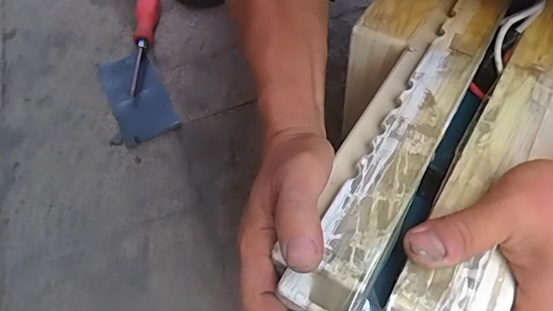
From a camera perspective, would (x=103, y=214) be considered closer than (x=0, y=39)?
Yes

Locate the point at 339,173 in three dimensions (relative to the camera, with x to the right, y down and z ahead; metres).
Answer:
(0.039, 0.011, 0.282)

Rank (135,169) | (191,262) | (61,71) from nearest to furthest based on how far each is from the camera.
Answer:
1. (191,262)
2. (135,169)
3. (61,71)

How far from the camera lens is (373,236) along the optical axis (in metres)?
0.25

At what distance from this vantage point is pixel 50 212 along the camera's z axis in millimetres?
456

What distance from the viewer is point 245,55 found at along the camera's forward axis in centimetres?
57.1

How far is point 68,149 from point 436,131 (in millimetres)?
407

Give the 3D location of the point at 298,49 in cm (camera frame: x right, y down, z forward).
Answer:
(1.6, -7.6, 31.5)

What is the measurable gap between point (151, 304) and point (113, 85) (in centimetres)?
28.7

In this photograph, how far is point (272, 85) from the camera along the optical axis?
307 millimetres

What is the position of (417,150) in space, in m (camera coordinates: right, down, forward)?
(0.086, -0.003, 0.277)

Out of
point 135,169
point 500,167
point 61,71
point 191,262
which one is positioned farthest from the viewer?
point 61,71

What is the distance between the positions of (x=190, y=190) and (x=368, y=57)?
0.741 ft

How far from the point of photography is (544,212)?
225 mm

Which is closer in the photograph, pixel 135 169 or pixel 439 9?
pixel 439 9

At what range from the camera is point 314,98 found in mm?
313

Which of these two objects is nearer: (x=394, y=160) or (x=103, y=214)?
(x=394, y=160)

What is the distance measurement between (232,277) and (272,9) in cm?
24.0

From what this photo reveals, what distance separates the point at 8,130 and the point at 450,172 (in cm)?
50.1

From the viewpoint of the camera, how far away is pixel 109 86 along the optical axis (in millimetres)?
556

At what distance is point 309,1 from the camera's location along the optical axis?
1.087 ft

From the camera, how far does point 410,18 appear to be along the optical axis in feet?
1.21

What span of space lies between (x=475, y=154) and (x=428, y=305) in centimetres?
9.9
